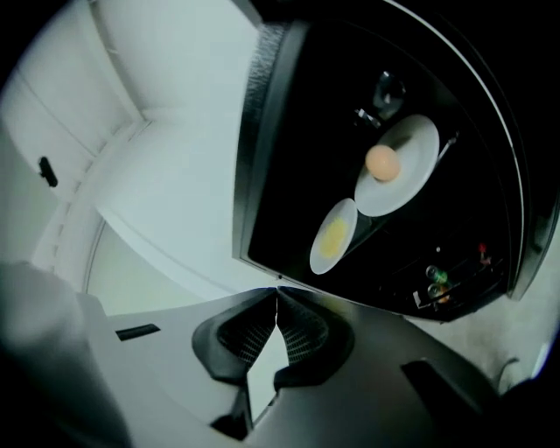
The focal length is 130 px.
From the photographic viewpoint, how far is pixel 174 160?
0.767m

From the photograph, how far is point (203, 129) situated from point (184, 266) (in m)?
1.051

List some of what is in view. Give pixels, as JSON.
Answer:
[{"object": "yellow-food plate", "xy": [333, 236]}]

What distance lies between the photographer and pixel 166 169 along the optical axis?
0.742 metres

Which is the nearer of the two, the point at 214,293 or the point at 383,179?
the point at 383,179

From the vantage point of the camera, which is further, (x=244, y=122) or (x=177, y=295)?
(x=177, y=295)

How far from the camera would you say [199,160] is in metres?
0.785

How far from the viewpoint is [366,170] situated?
7.75 inches

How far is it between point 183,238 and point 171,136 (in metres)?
0.942

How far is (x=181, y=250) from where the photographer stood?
61.8 centimetres

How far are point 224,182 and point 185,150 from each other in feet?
1.574

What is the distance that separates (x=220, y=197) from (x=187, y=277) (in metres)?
0.481

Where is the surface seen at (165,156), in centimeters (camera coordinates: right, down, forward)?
(-88.8, -51.8, 77.2)

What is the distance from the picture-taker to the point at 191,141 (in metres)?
0.830

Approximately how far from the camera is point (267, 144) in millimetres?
101

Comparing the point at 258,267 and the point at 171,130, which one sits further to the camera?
the point at 171,130

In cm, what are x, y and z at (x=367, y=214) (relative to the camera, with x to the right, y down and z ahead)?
(11.5, -1.1, 15.6)

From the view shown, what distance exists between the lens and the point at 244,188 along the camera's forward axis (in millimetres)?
138
